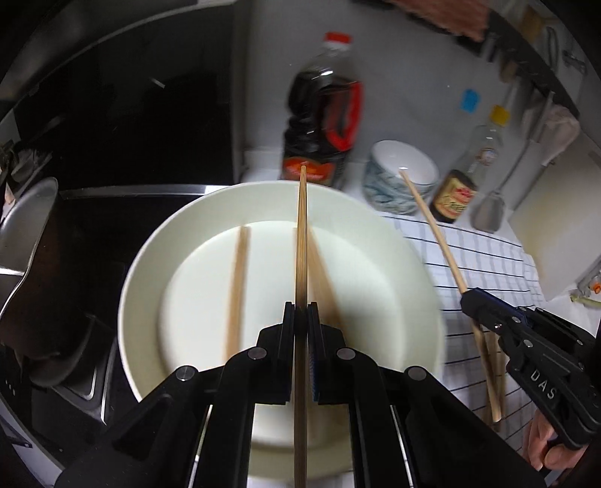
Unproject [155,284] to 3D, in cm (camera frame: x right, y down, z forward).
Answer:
(-14.7, 3.4, 20.0)

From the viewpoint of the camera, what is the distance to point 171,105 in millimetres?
232

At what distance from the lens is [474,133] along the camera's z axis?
265mm

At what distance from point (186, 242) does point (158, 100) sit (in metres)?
0.209

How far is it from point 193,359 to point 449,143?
524 millimetres

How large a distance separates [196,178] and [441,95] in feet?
1.445

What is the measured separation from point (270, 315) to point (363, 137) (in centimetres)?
33.2

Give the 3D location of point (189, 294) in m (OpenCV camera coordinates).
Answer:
(-0.117, 0.046, 0.221)

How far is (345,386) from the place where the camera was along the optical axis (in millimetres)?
67

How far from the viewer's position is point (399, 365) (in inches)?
7.94

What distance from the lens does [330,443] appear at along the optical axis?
0.149 m

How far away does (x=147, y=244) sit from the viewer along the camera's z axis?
0.605 ft

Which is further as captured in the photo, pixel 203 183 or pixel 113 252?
pixel 203 183

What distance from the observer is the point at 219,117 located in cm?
25.8

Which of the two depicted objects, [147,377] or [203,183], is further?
[203,183]

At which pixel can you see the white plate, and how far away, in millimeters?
(158, 270), 203 millimeters

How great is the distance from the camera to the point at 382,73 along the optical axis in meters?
0.264

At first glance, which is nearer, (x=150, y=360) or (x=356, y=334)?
(x=150, y=360)
